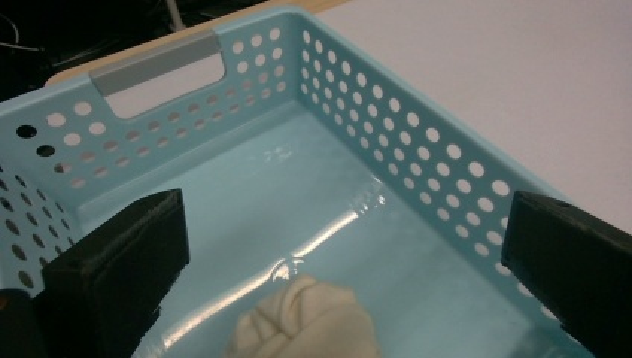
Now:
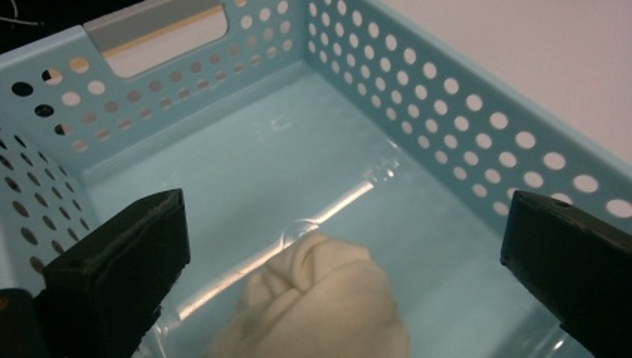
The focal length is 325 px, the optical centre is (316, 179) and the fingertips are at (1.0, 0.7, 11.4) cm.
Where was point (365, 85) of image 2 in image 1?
[354, 127]
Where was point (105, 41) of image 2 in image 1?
[108, 86]
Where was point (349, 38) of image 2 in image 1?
[339, 84]
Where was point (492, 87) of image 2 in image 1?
[467, 138]
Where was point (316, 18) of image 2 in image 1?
[308, 64]
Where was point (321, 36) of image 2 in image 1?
[313, 80]
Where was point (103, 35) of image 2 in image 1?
[107, 81]
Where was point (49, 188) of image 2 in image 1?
[46, 227]
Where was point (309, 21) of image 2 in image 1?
[302, 66]
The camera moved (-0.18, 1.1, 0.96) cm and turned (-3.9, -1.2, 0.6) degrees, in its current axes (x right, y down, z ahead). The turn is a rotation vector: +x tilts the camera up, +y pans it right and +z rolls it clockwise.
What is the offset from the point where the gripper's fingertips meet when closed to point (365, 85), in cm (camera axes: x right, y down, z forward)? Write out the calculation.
Match in image 1: (354, 127)
Lens distortion: small
With the camera's turn undone = (354, 127) rotated by (3.9, 1.2, -0.6) degrees = (361, 103)
Shift in y = 103 − 85 = 18 px
Pixels from centre = 103 − 179 = -76 px
Depth = (focal length × move down − pixels from centre × move ahead) ÷ shift = (325 × 1.1 − (-76) × 0.96) ÷ 18 = (357.5 − (-72.96)) ÷ 18 = 430.46 ÷ 18 = 23.9 cm
Right of the camera = (x − centre x) × depth ÷ focal length = (365 − 316) × 23.9 ÷ 325 = 3.6 cm
Down from the camera = (y − centre y) × depth ÷ focal length = (85 − 179) × 23.9 ÷ 325 = -6.9 cm
From the fingertips = (right, down, depth) − fingertips = (3.6, -6.9, 23.9) − (1.0, 0.7, 11.4) = (2.6, -7.6, 12.5) cm
Between the fingers? no
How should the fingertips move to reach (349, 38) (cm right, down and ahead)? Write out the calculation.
Match in image 1: (339, 84)
Lens distortion: small
With the camera's turn undone = (339, 84) rotated by (3.9, 1.2, -0.6) degrees = (345, 59)
Shift in y = 59 − 38 = 21 px
Pixels from centre = 59 − 179 = -120 px
Depth = (focal length × move down − pixels from centre × move ahead) ÷ shift = (325 × 1.1 − (-120) × 0.96) ÷ 21 = (357.5 − (-115.2)) ÷ 21 = 472.7 ÷ 21 = 22.5 cm
Right of the camera = (x − centre x) × depth ÷ focal length = (349 − 316) × 22.5 ÷ 325 = 2.3 cm
Down from the camera = (y − centre y) × depth ÷ focal length = (38 − 179) × 22.5 ÷ 325 = -9.8 cm
From the fingertips = (right, down, depth) − fingertips = (2.3, -9.8, 22.5) − (1.0, 0.7, 11.4) = (1.3, -10.5, 11.1) cm
Between the fingers? no
